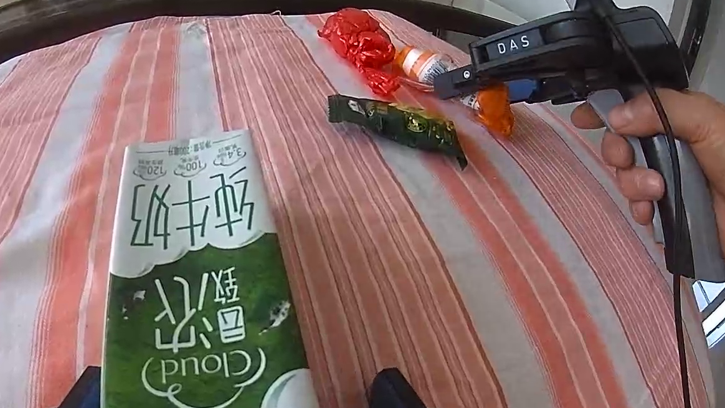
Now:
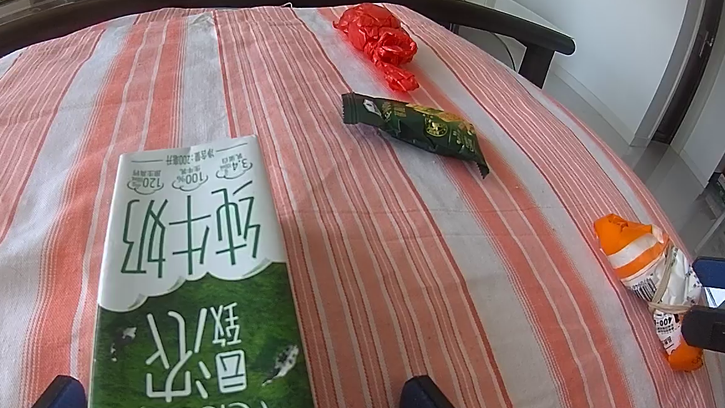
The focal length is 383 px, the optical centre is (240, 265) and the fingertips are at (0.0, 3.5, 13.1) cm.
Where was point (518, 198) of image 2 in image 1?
[496, 187]
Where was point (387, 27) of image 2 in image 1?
[366, 32]
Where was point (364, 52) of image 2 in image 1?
[347, 57]
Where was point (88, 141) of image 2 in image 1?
[90, 140]
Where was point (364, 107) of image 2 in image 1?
[349, 107]
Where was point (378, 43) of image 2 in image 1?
[358, 49]
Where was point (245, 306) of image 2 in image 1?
[242, 269]
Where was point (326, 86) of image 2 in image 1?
[313, 88]
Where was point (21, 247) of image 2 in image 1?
[29, 235]
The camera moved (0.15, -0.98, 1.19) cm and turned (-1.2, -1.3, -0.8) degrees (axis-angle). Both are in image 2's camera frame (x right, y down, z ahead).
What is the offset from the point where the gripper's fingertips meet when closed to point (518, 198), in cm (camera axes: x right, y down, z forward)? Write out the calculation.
Match in image 1: (496, 187)
Lens distortion: significant, but it mostly cancels in the depth
Corrected for the turn = (496, 187) rotated by (1.2, 1.3, 0.8) degrees = (511, 181)
Shift in y = 181 - 198 = -17 px
Pixels from centre = 181 - 265 = -84 px
Depth = (focal length * move down - pixels from centre * move ahead) / shift = (383 * (-0.98) - (-84) * 1.19) / (-17) = (-375.34 - (-99.96)) / (-17) = -275.38 / (-17) = 16.2 cm
Right of the camera ≈ 14.8 cm
Down from the camera ≈ -3.6 cm
Offset = (right, down, depth) - fingertips = (14.8, -3.6, 16.2) - (0.0, 3.5, 13.1) = (14.8, -7.1, 3.1) cm
Between the fingers? no
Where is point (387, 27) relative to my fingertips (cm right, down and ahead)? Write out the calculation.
Match in image 1: (366, 32)
Lens distortion: too large to triangulate
Depth by eye ≈ 23.0 cm
Right of the camera ≈ 10.9 cm
Down from the camera ≈ -17.7 cm
Offset = (right, down, depth) - fingertips = (10.9, -17.7, 23.0) - (0.0, 3.5, 13.1) = (10.9, -21.2, 9.9) cm
Between the fingers? no
